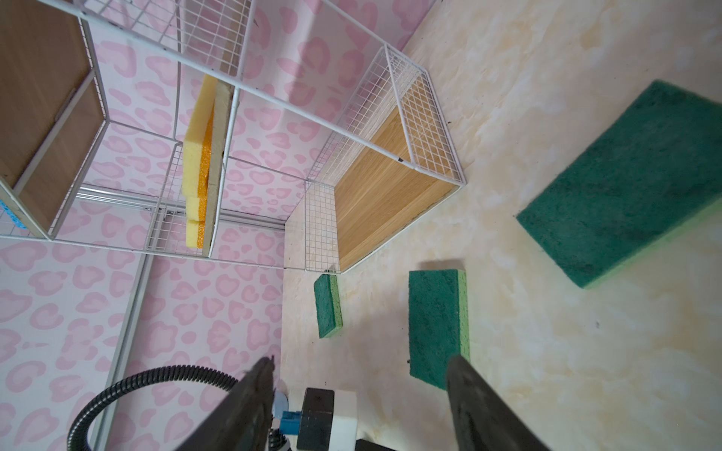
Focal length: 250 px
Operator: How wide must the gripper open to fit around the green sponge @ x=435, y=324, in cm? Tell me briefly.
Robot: Approximately 7.1 centimeters.
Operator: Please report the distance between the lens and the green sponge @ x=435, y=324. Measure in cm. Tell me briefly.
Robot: Estimated at 27.6 centimeters.
